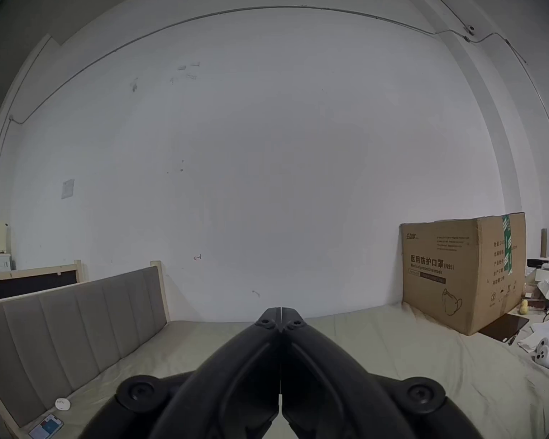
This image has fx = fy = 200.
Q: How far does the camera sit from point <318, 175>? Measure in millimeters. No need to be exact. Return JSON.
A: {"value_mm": 1166}
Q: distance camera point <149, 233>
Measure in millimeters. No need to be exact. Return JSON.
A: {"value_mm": 1172}
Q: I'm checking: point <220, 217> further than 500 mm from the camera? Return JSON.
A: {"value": true}
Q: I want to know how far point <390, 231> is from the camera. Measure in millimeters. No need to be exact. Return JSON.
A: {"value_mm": 1130}
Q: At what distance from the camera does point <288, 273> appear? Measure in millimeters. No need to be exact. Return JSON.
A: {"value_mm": 1133}
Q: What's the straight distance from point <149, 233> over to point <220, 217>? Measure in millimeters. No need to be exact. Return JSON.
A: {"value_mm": 508}
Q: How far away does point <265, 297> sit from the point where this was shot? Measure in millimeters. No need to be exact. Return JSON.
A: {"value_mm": 1126}
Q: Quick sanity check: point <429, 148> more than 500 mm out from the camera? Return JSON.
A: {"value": true}
